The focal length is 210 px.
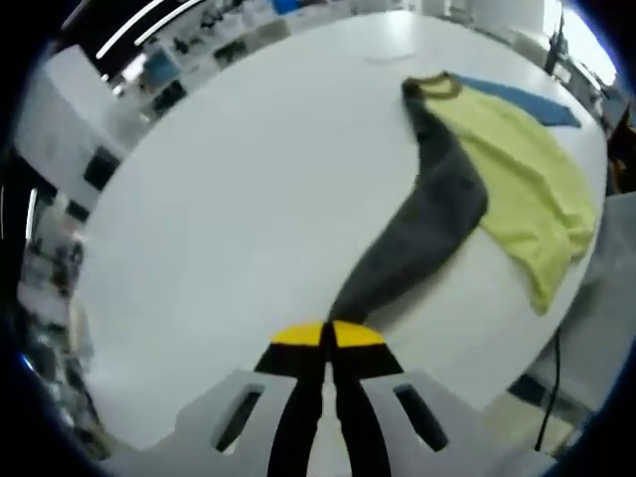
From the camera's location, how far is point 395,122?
0.27m

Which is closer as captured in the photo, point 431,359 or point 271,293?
point 431,359

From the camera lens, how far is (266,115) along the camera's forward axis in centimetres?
35.2

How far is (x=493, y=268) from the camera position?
173 millimetres

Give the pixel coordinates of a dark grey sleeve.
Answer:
(427, 219)

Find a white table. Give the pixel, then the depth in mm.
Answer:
(248, 199), 280 mm

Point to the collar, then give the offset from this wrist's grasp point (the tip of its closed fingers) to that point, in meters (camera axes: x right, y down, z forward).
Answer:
(434, 86), offset (0.203, -0.320, 0.161)

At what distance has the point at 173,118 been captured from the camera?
0.54m

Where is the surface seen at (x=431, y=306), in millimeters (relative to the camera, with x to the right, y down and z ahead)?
(102, 72, 179)

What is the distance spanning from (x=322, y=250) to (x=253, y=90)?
0.46 m

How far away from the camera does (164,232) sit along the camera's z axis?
12.16 inches

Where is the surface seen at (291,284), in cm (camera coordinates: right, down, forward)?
(-3.7, 5.6, 22.1)

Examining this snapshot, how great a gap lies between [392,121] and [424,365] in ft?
1.04

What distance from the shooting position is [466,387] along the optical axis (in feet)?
0.44

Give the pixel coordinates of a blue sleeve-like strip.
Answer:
(527, 99)

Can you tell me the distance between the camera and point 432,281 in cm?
18.8

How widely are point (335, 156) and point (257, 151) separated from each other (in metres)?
0.13

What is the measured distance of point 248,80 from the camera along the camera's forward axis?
0.46 meters

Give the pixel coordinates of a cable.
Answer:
(555, 378)

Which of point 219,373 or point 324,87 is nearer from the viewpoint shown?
point 219,373

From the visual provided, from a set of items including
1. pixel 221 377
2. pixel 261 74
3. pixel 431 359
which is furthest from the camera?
pixel 261 74

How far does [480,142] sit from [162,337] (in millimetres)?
568
